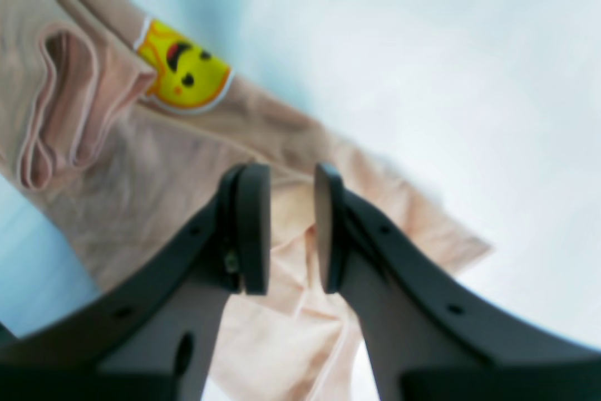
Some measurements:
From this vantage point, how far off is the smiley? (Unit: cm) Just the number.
22.0

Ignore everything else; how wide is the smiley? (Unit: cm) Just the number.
6.8

